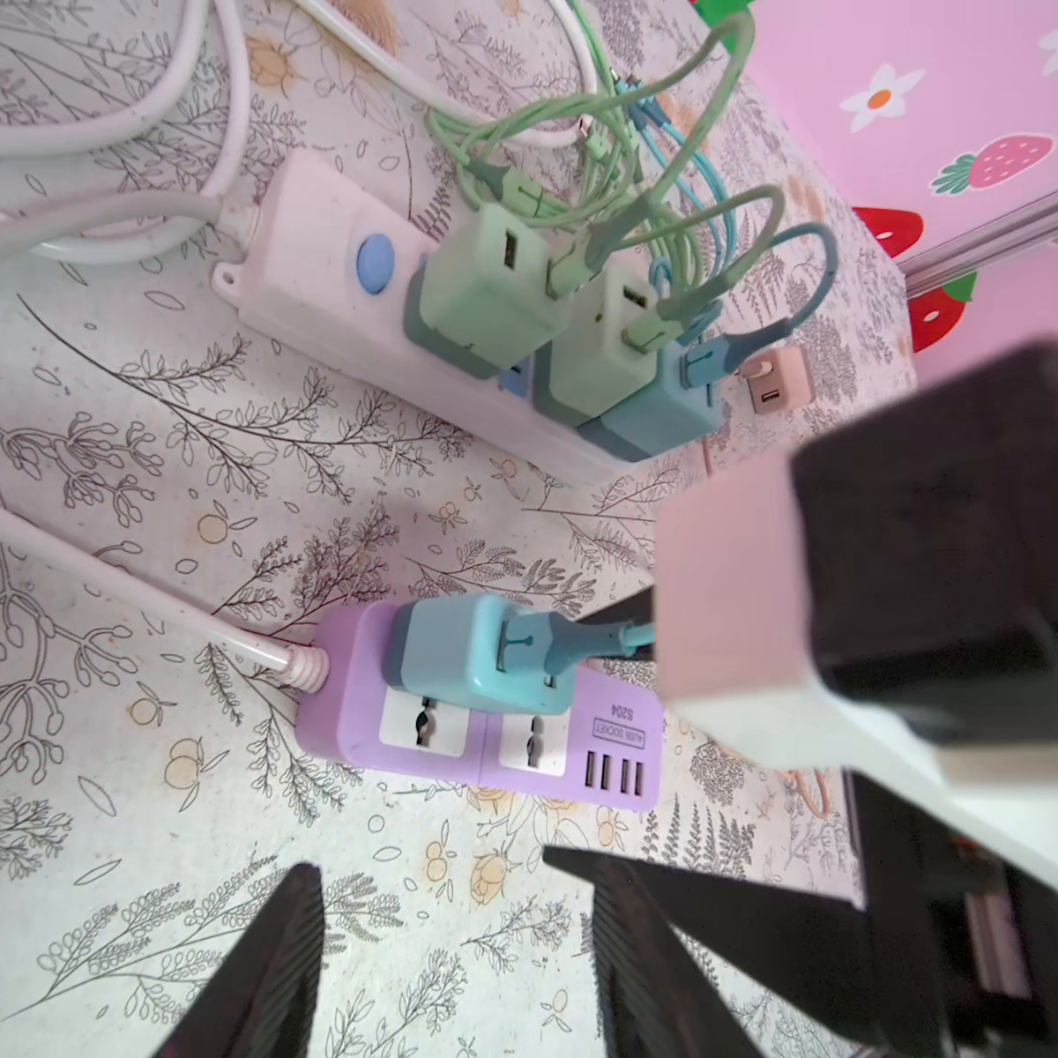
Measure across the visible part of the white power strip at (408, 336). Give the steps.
True span ~ 16.9 cm
Opposite edges: (259, 220), (596, 483)
Span in the image = sqrt((596 - 259)**2 + (483 - 220)**2) = 427 px
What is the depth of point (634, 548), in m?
0.313
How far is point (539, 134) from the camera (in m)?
0.298
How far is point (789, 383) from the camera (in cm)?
41.2
